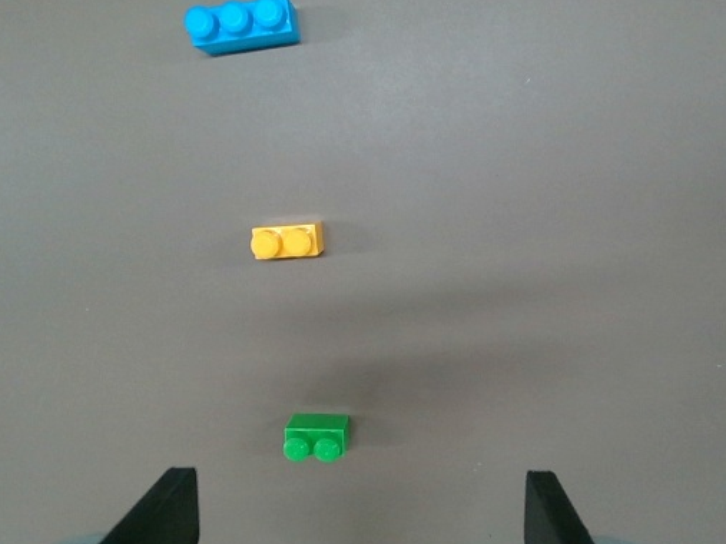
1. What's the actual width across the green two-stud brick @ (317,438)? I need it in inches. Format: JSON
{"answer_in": 3}
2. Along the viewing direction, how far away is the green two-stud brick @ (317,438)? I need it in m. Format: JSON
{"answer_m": 0.58}
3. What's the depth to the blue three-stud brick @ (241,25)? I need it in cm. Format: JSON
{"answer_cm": 50}
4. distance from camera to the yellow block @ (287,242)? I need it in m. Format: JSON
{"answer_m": 0.54}
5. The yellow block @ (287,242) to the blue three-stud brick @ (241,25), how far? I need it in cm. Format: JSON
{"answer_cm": 20}
